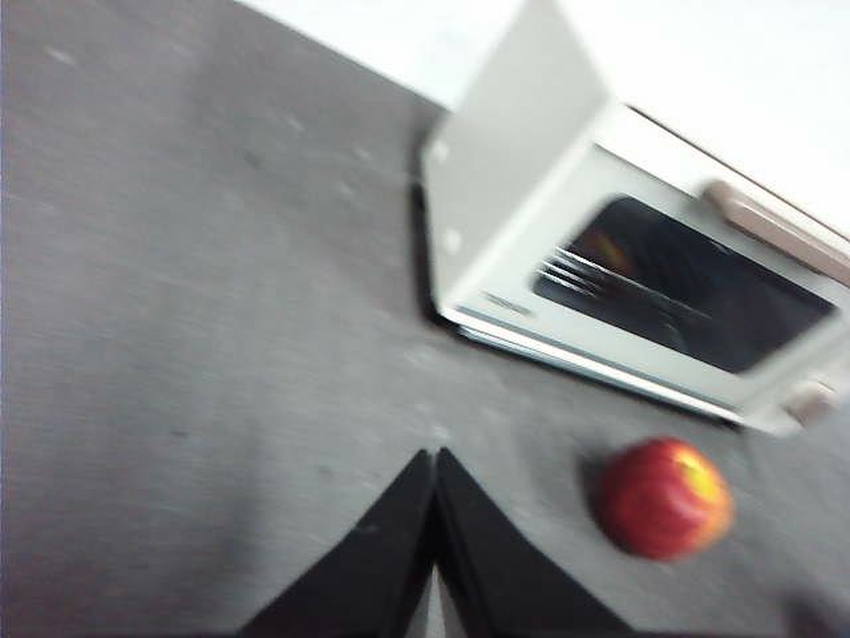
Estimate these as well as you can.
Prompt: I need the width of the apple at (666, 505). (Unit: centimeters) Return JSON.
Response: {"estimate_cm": 8.0}

